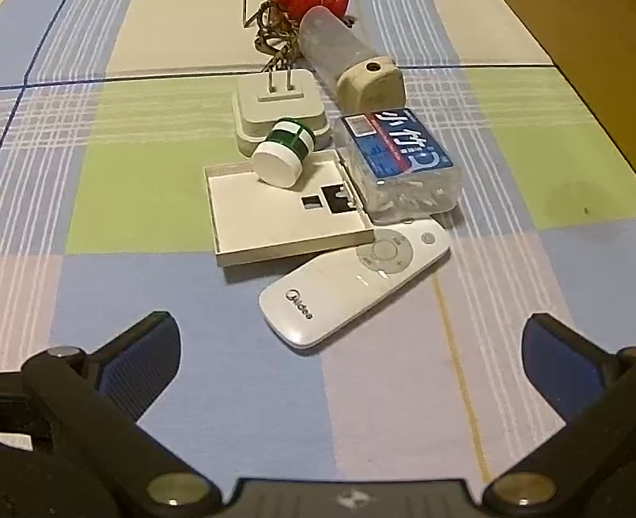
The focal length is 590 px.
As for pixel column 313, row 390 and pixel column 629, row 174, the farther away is pixel column 629, row 174.
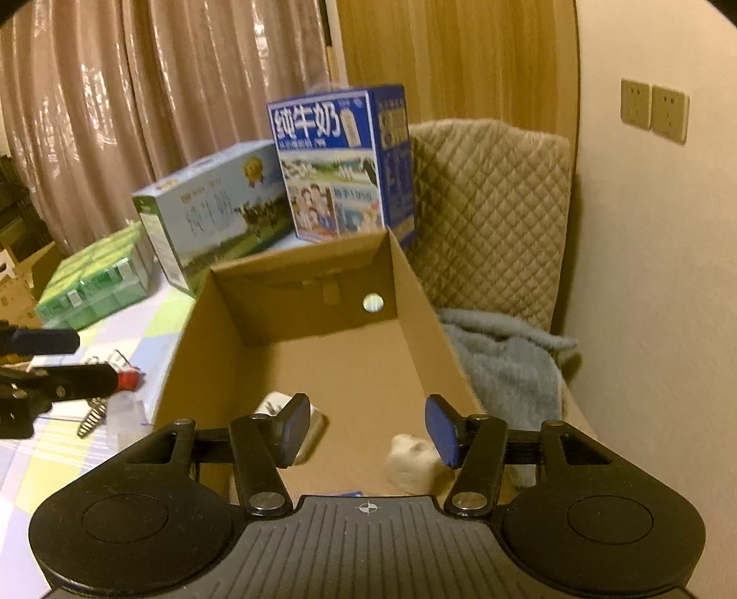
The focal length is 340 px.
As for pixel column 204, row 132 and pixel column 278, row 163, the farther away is pixel column 204, row 132.
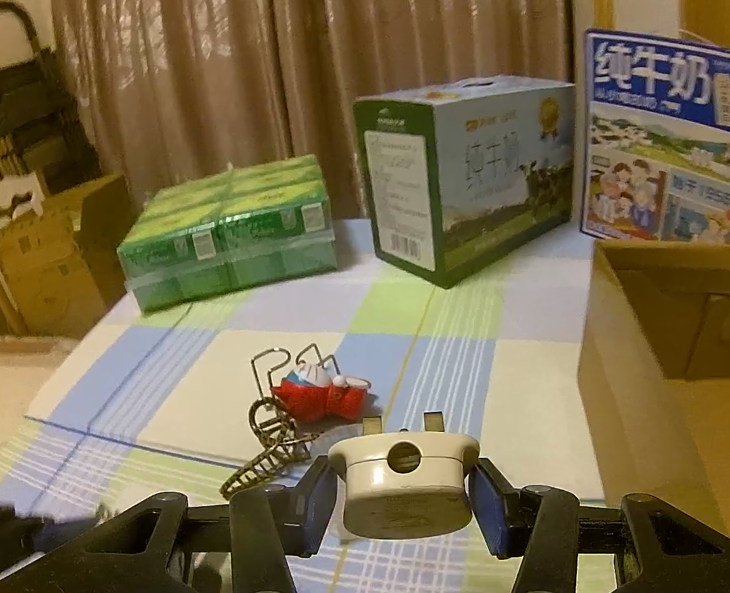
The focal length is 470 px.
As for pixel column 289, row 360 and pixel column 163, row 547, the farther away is pixel column 289, row 360.
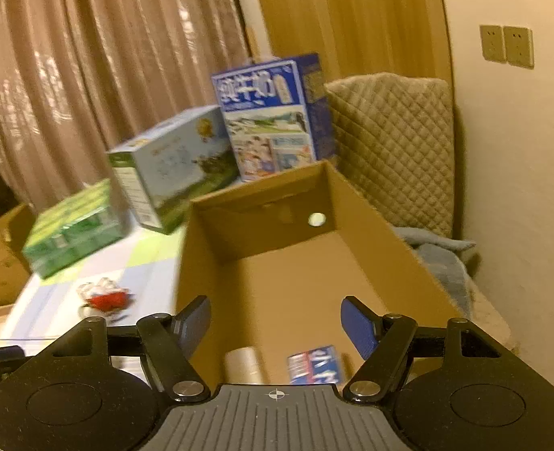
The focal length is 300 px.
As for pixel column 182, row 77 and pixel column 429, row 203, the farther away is pixel column 182, row 77.
